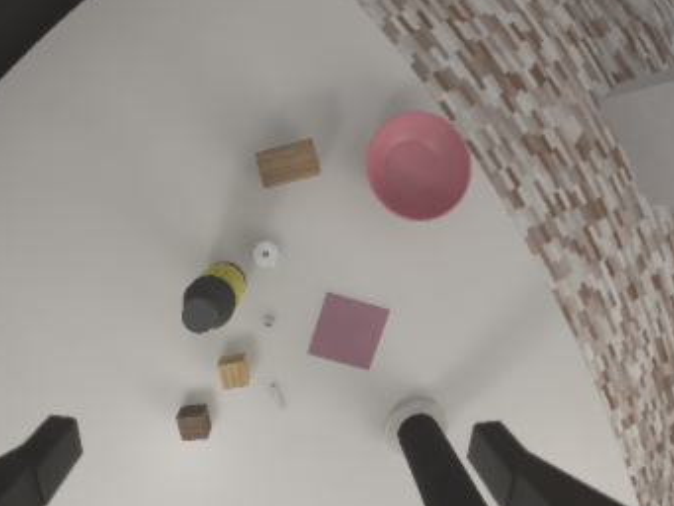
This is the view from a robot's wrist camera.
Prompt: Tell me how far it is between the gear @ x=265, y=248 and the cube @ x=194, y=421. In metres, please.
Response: 0.235 m

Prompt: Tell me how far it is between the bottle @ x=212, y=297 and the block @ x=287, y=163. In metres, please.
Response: 0.165 m

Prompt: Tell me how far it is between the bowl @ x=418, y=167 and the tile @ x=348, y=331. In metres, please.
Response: 0.218 m

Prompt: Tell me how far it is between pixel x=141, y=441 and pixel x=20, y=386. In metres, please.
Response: 0.201 m

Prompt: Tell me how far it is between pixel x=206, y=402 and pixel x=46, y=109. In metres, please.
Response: 0.443 m

